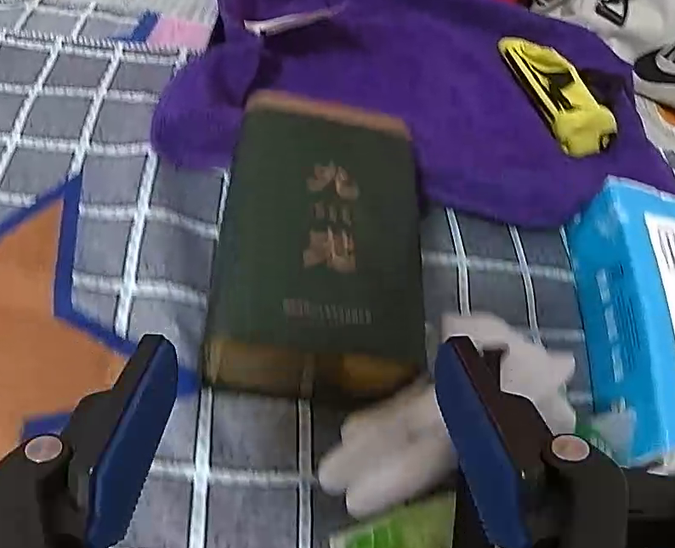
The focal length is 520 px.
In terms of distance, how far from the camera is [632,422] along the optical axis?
0.206m

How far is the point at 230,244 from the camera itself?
7.25 inches

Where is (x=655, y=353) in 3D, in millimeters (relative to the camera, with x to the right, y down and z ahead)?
(157, 43, 222)

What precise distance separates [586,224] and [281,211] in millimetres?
200

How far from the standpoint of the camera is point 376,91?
1.076 ft

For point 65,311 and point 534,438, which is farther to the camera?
point 65,311

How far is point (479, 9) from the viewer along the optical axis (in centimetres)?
38.7

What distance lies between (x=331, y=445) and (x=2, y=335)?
0.151 meters

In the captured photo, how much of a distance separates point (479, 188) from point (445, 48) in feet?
0.526

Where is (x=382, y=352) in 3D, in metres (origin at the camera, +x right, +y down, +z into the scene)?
(0.015, 0.027, 0.177)

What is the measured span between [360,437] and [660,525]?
5.55 inches

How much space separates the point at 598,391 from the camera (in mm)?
262

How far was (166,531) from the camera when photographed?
180 mm

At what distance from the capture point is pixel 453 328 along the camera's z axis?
222 mm

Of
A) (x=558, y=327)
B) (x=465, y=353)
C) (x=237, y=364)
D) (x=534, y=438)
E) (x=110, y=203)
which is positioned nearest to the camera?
(x=534, y=438)

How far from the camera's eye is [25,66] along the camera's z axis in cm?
26.4

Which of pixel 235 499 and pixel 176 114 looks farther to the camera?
pixel 176 114
